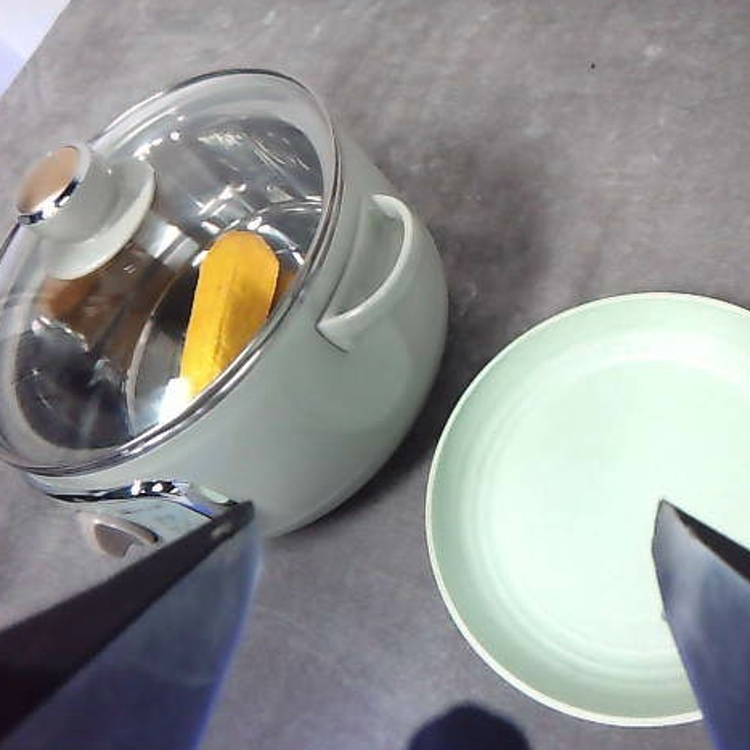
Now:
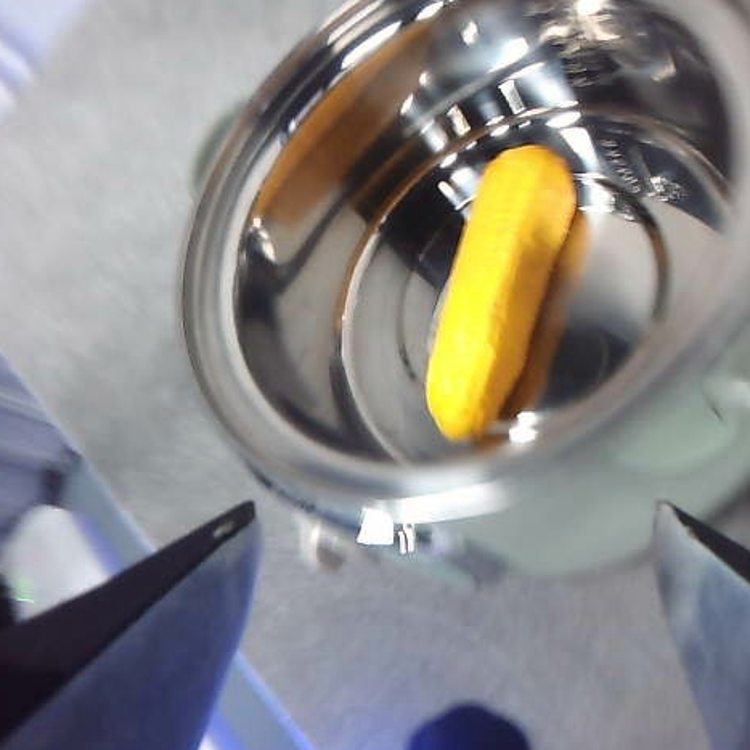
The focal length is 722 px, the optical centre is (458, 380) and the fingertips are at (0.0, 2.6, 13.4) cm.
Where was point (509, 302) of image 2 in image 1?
[227, 334]
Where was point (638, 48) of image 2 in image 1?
[273, 156]
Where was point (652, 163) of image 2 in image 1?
[308, 224]
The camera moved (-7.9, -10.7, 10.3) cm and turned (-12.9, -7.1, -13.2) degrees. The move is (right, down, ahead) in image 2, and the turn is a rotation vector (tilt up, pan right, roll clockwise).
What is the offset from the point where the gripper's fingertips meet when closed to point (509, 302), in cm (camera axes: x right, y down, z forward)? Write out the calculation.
In image 1: (227, 334)
Lens distortion: small
Without the rotation = (227, 334) rotated by (12.9, 7.1, 13.2) degrees = (349, 128)
Disparity in y = 128 − 302 = -174 px
Pixels from centre = 128 − 380 = -252 px
Depth = (focal length × move down − pixels from centre × move ahead) / disparity = (722 × (-10.7) − (-252) × 10.3) / (-174) = (-7725.4 − (-2595.6)) / (-174) = -5129.8 / (-174) = 29.5 cm
Right of the camera = (x − centre x) × depth / focal length = (509 − 458) × 29.5 / 722 = 2.1 cm
Down from the camera = (y − centre y) × depth / focal length = (302 − 380) × 29.5 / 722 = -3.2 cm
From the fingertips = (right, down, depth) − fingertips = (2.1, -3.2, 29.5) − (0.0, 2.6, 13.4) = (2.1, -5.8, 16.1) cm
Would closing now pinch that exact spot? no
